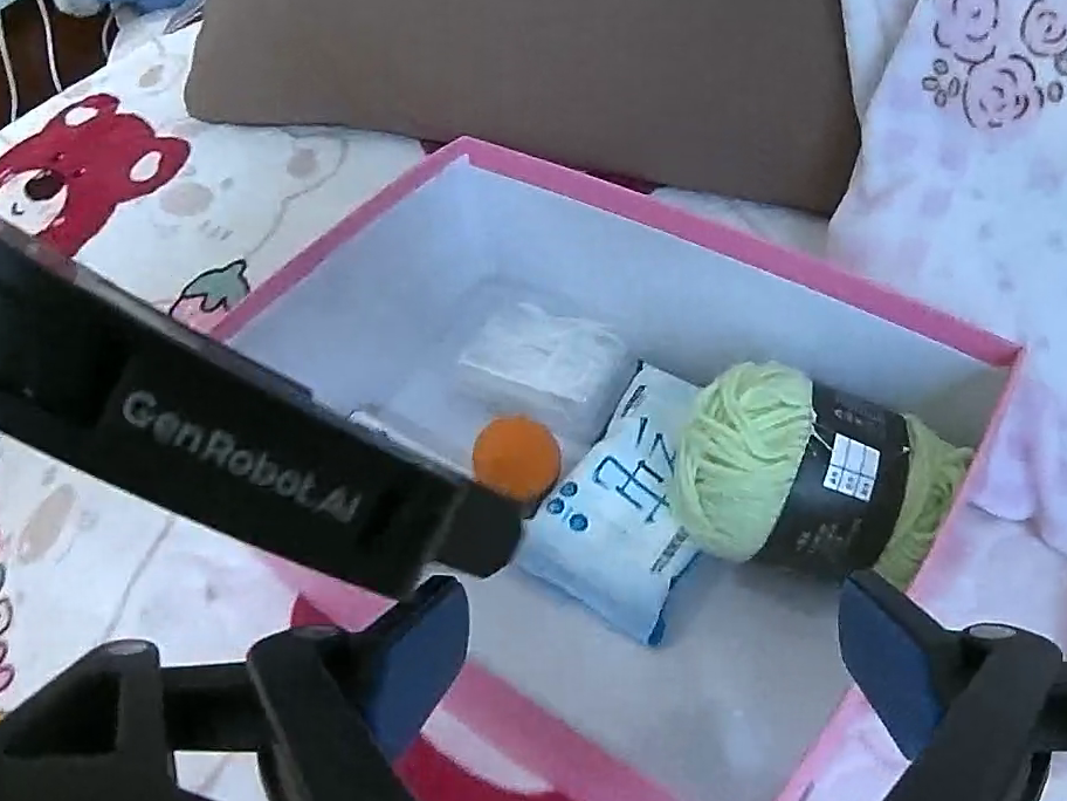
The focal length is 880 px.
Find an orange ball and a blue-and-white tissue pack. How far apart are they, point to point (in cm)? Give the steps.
Orange ball: pixel (516, 454), depth ≈ 38.1 cm
Blue-and-white tissue pack: pixel (619, 522), depth ≈ 36.7 cm
Gap in the image plane ≈ 5.4 cm
Depth gap = 38.1 - 36.7 = 1.4 cm
Distance = sqrt(gap in the image plane^2 + depth gap^2) = sqrt(5.4^2 + 1.4^2) = 5.6 cm
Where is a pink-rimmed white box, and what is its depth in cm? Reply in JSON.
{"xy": [776, 303], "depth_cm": 36.3}
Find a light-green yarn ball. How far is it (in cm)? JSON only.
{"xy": [777, 481], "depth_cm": 31.2}
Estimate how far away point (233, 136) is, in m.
0.630
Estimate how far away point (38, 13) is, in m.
0.953
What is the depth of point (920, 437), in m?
0.328
